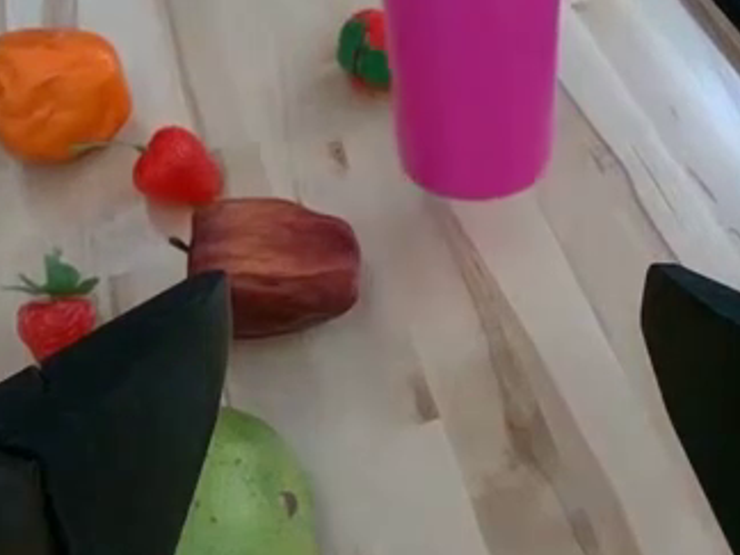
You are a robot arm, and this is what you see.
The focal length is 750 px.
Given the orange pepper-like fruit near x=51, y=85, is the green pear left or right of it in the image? right
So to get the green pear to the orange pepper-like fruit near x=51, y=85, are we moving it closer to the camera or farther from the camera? farther
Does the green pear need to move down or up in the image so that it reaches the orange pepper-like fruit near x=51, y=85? up
